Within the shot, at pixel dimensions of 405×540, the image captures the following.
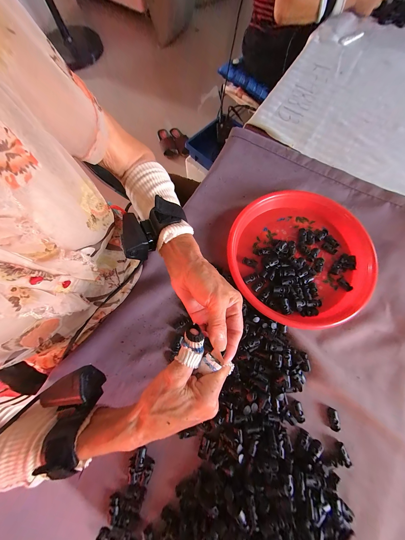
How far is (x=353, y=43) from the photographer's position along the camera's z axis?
0.537 metres

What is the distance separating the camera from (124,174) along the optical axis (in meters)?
0.281

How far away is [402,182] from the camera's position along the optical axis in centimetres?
39.4

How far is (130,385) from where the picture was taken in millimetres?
301

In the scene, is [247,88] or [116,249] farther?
[247,88]

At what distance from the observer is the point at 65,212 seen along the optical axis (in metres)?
0.191

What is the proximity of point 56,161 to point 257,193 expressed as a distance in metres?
0.349

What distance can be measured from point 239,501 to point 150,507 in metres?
0.129

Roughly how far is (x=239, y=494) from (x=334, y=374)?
212mm

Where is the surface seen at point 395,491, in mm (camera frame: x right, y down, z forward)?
(277, 317, 265)

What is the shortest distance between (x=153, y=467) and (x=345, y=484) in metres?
0.274

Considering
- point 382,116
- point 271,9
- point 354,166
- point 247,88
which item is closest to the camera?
point 354,166

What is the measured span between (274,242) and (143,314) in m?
0.281

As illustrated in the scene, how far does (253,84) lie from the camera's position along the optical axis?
2.592 feet

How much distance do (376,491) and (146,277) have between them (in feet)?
1.528

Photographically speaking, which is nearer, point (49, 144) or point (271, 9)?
point (49, 144)

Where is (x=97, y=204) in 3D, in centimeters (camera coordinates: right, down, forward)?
(-12.9, -8.0, 22.7)

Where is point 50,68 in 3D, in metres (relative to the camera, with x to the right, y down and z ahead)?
(-0.127, -0.168, 0.155)

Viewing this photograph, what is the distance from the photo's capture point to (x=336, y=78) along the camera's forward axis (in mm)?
492

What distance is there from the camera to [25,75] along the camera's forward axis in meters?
0.140

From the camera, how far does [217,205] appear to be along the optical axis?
395mm

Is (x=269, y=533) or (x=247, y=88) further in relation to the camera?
(x=247, y=88)

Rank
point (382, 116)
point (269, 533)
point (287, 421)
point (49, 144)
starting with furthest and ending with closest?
point (382, 116), point (287, 421), point (269, 533), point (49, 144)
